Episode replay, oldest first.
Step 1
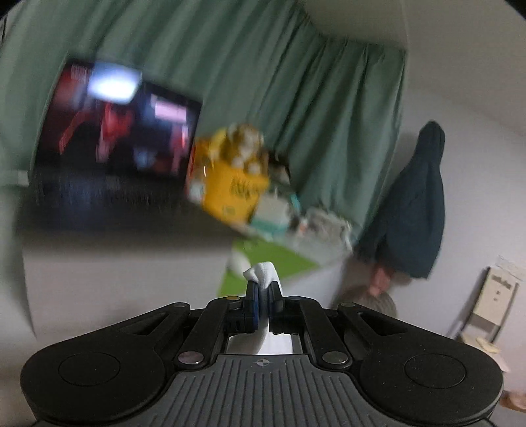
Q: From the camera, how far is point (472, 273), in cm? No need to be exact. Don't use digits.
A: One hundred thirty-two centimetres.
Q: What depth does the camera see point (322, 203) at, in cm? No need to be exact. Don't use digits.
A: One hundred forty centimetres.
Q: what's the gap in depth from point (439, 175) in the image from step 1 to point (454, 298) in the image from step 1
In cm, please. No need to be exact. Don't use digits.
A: Eighteen centimetres.
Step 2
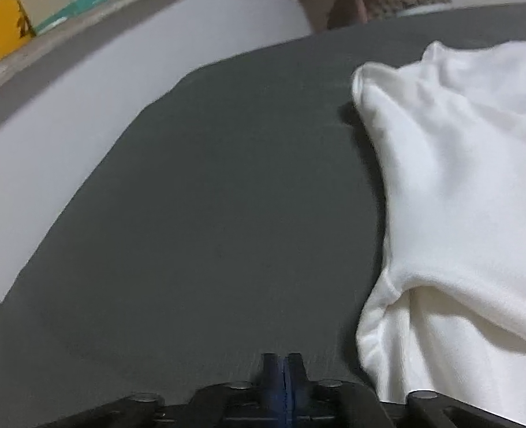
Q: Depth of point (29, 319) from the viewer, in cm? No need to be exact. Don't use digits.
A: Twenty-seven centimetres.
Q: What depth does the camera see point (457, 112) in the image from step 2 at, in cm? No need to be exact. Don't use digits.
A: Twenty-six centimetres.
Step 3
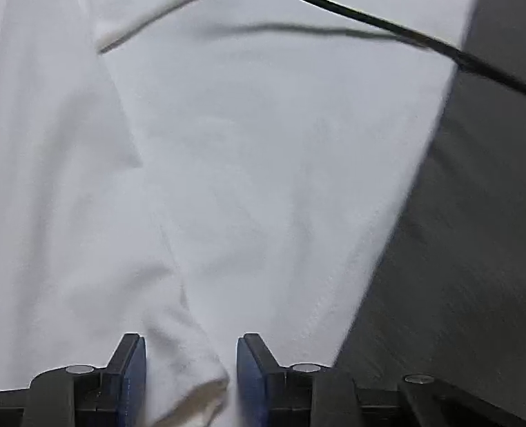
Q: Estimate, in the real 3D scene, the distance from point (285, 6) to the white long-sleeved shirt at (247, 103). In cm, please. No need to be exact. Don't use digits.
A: Six centimetres.
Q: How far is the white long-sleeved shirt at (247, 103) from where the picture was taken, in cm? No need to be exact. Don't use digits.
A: Twenty-two centimetres.
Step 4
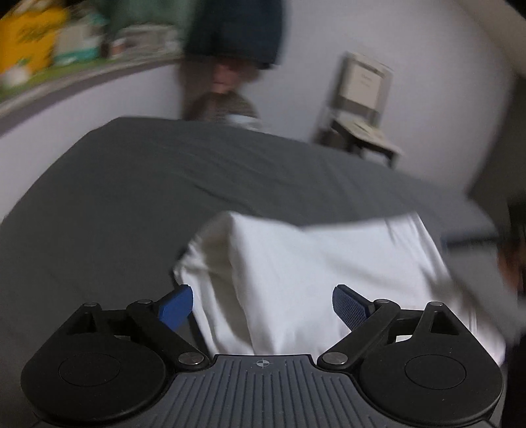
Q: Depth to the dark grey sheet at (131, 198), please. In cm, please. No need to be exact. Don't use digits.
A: Thirty centimetres.
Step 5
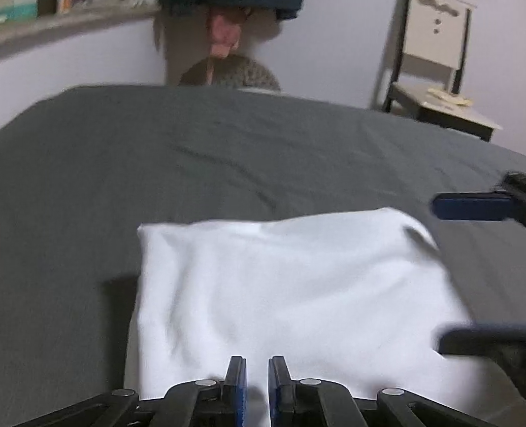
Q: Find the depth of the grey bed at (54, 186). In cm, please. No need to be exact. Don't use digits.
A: Thirty centimetres.
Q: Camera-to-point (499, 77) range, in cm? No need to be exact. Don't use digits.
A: One hundred seventy centimetres.
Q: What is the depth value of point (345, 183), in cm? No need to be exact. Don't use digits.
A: Thirty-seven centimetres.
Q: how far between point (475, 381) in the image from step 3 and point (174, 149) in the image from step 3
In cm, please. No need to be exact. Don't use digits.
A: Fifteen centimetres.
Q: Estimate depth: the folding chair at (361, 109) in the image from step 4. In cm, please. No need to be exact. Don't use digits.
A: One hundred sixty-three centimetres.
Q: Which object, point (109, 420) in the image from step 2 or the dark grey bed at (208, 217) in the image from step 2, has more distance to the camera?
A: The dark grey bed at (208, 217) in the image from step 2.
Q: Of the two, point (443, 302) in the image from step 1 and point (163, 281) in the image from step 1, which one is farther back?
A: Point (443, 302) in the image from step 1.
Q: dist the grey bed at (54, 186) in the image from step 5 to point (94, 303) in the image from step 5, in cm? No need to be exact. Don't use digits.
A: Sixteen centimetres.
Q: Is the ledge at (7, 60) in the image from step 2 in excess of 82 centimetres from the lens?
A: No.
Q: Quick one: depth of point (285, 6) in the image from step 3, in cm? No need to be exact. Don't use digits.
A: Twenty-four centimetres.
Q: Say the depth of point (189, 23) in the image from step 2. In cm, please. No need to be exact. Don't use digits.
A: Sixty-nine centimetres.
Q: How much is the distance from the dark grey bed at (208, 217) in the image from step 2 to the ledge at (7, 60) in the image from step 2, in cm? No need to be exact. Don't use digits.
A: Twenty-five centimetres.
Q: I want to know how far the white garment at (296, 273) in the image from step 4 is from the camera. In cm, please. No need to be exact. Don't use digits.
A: Twenty-six centimetres.
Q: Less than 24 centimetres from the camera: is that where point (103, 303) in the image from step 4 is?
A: Yes.
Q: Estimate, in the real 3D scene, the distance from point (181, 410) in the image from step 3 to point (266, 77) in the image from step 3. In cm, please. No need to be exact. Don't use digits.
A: Fourteen centimetres.
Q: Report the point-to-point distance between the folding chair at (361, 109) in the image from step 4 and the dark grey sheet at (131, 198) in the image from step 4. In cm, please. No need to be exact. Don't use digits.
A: One hundred eighty-five centimetres.
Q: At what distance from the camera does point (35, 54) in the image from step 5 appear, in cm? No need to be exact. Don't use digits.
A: Fifty-five centimetres.
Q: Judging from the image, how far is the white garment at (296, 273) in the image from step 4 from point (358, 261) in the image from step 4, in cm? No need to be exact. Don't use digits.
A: Eleven centimetres.
